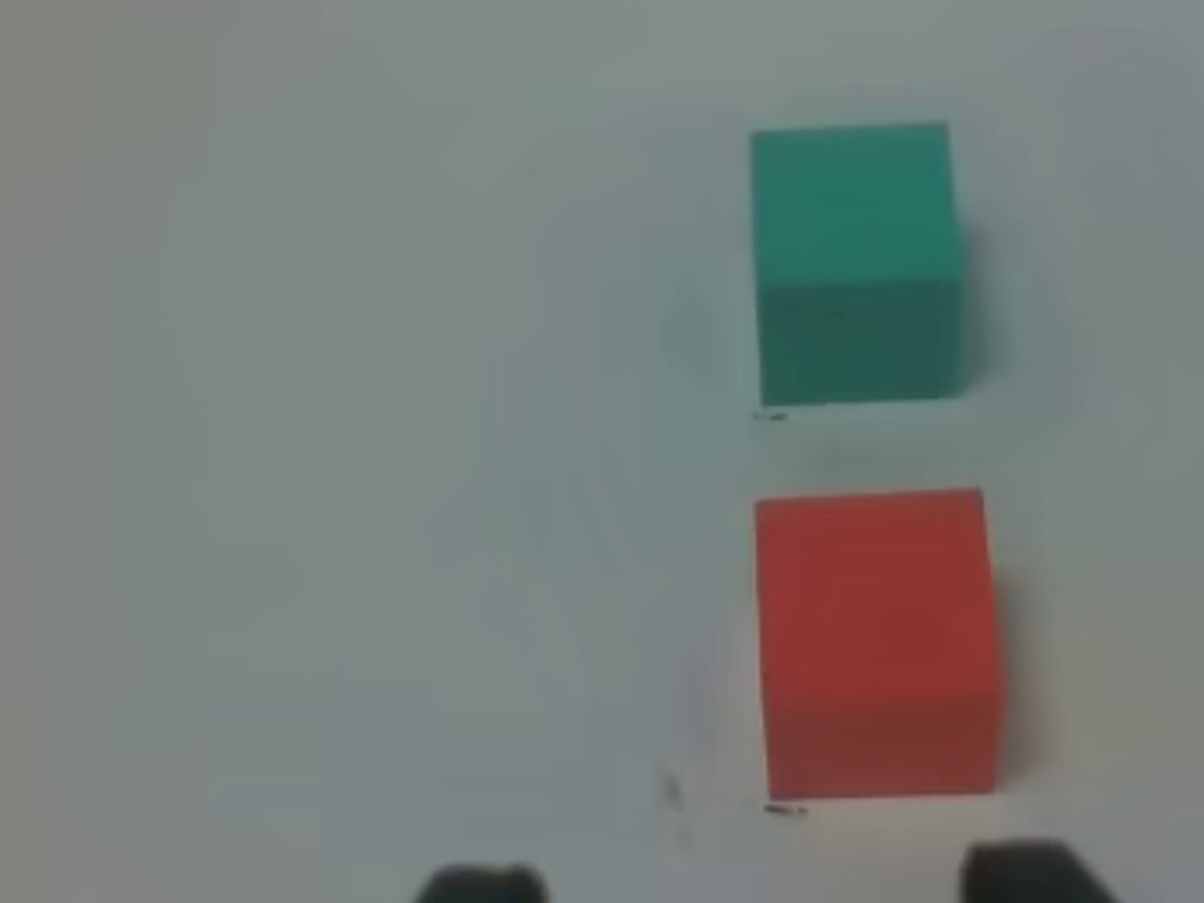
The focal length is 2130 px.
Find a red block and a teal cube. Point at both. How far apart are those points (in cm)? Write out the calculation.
Red block: at (880, 614), depth ≈ 35.4 cm
Teal cube: at (855, 225), depth ≈ 40.3 cm
Gap in the image plane ≈ 6.9 cm
Depth gap = 40.3 - 35.4 = 4.9 cm
Distance = √(gap in the image plane² + depth gap²) = √(6.9² + 4.9²) = 8.5 cm
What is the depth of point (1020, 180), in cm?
46.1
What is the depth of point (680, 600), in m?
0.403
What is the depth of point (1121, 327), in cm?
43.6
